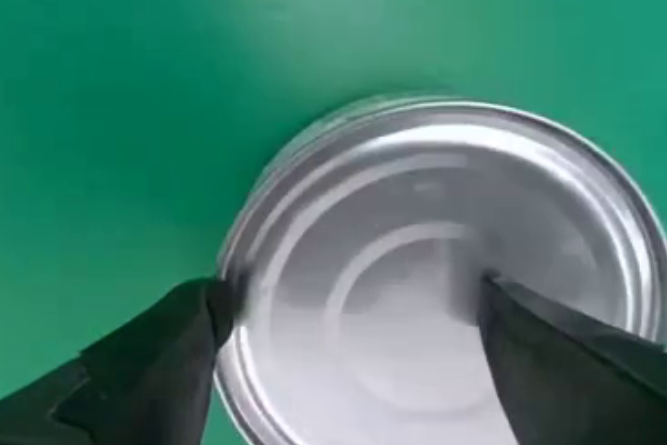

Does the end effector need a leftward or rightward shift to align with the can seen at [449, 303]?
right
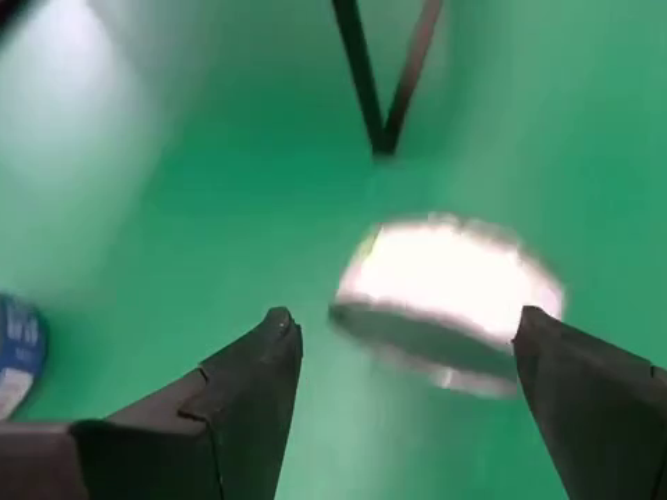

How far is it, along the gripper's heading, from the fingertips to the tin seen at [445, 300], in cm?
2.8
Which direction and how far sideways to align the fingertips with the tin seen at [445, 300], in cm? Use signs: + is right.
1.4
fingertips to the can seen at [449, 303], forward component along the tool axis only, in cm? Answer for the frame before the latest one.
0.8
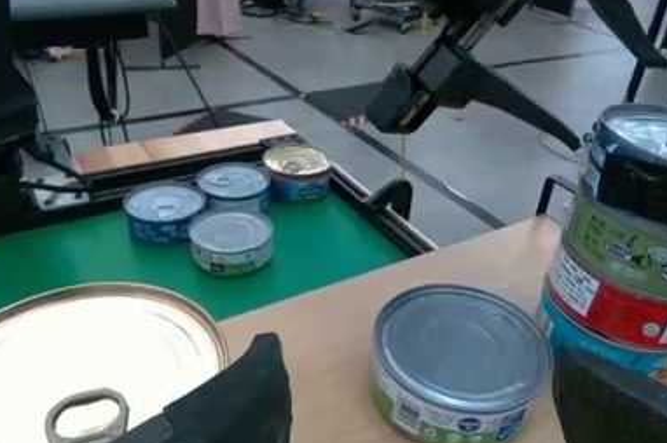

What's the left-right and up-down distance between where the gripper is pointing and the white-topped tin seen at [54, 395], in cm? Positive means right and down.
(-10.4, 3.6)
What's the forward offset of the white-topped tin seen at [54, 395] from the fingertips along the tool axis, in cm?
4.4
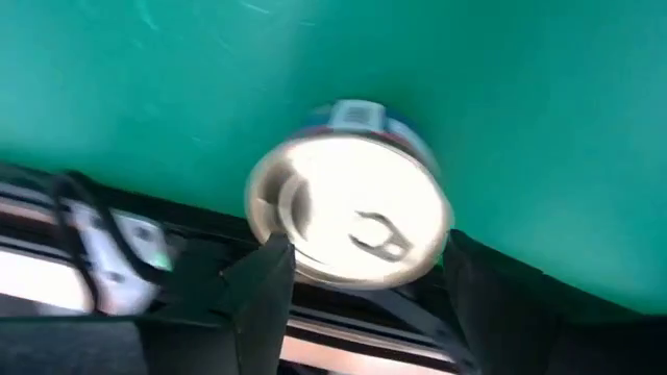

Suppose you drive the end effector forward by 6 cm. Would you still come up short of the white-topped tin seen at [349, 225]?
no
